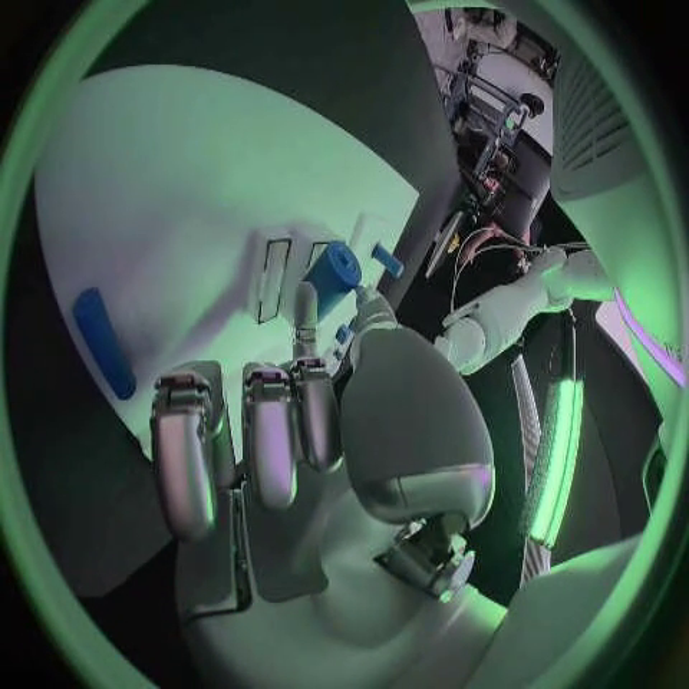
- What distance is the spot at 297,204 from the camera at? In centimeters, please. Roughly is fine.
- The spot at 297,204 appears at a camera distance of 12 cm.
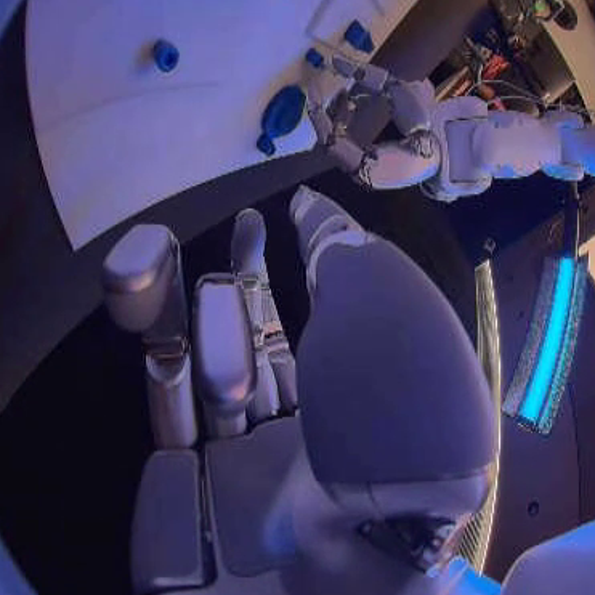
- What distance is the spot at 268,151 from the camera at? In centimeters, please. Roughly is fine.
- The spot at 268,151 appears at a camera distance of 26 cm.
